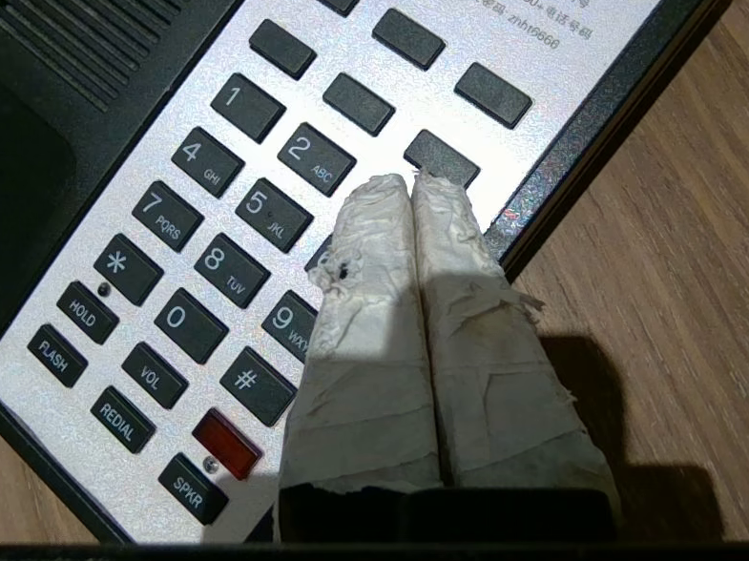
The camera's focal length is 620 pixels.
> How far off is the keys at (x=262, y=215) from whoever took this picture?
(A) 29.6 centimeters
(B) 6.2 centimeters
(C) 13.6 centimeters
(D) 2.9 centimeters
(C)
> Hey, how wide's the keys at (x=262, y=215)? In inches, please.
0.4 inches
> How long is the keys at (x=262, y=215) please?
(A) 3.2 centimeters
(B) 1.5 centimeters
(B)
